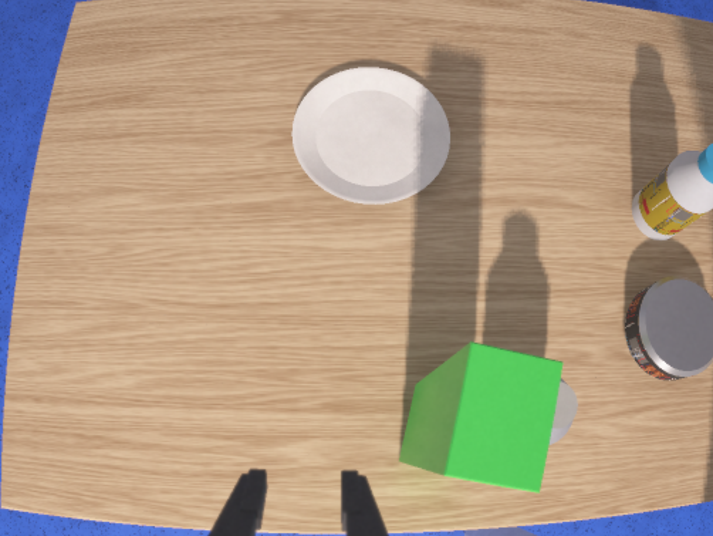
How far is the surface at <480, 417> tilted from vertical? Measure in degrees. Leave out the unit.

90

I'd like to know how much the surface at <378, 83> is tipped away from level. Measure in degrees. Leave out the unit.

24

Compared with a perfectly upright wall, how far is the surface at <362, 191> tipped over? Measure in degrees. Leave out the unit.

67

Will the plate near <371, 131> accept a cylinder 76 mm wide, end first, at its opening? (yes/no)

yes

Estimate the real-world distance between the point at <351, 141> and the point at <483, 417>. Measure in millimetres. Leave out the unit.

318

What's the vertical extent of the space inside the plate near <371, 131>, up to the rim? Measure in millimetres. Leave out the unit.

8

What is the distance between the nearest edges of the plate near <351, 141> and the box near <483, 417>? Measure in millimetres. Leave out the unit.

147

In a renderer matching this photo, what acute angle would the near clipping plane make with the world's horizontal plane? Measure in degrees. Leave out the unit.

17

